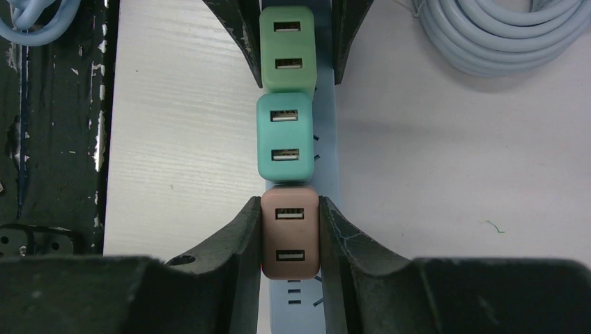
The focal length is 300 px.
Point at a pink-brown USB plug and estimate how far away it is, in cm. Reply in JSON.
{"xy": [288, 202], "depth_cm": 13.0}
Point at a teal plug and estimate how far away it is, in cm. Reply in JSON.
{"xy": [284, 108], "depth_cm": 13.6}
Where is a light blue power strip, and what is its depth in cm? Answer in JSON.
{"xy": [296, 318], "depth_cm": 16.5}
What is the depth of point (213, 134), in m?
0.23
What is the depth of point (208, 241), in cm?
9.1
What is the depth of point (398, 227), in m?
0.23
